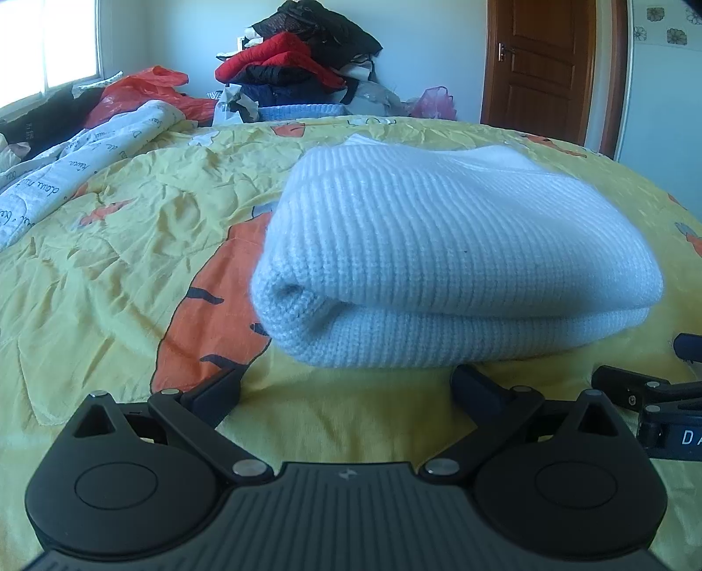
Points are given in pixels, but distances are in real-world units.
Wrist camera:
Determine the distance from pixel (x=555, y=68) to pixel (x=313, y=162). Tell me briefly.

Around 265.0 cm, point to point.

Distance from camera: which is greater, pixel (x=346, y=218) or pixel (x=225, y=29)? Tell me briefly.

Pixel (x=225, y=29), I'd say.

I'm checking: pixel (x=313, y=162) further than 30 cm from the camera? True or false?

False.

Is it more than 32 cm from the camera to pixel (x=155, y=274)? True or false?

False.

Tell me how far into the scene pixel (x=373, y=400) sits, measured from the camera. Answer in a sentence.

The depth is 13.6 cm.

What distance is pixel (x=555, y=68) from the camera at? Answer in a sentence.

That's 163.6 cm.

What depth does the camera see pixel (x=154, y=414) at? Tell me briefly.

About 7.8 cm.

